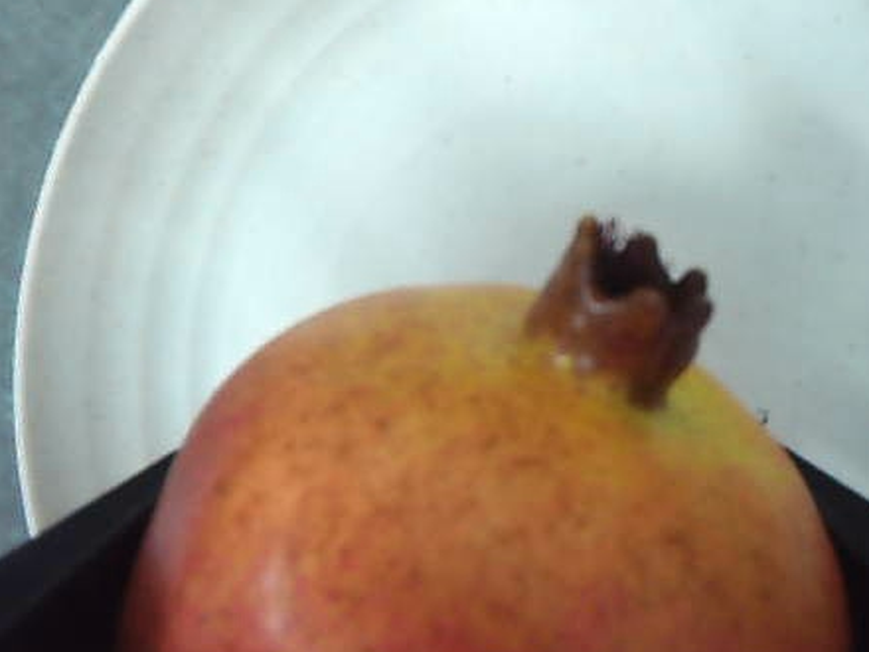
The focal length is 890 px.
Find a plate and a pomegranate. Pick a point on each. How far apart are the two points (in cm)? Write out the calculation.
Plate: pixel (318, 87), depth ≈ 15.5 cm
Pomegranate: pixel (484, 524), depth ≈ 6.8 cm
Offset across the image ≈ 5.7 cm
Depth offset = 15.5 - 6.8 = 8.7 cm
Total distance = √(offset across the image² + depth offset²) = √(5.7² + 8.7²) = 10.4 cm
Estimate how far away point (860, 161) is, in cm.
13.6
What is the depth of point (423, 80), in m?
0.16
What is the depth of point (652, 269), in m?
0.08
